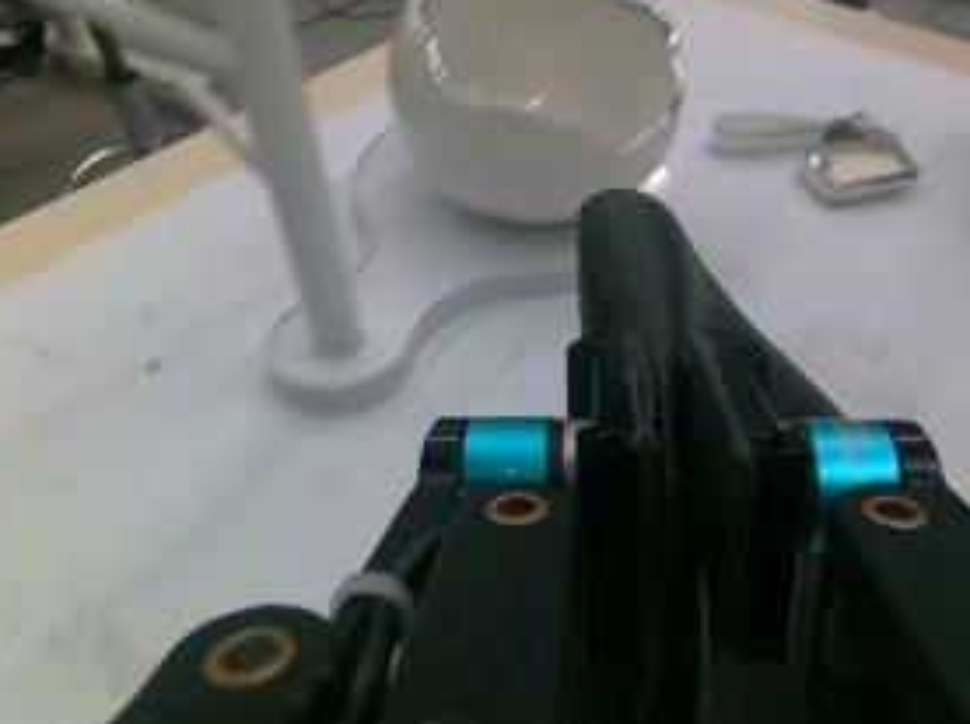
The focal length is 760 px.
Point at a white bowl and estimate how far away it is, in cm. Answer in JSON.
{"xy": [537, 75], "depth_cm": 36.1}
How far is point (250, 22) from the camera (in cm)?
21.4
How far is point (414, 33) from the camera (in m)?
0.31
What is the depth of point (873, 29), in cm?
63.4
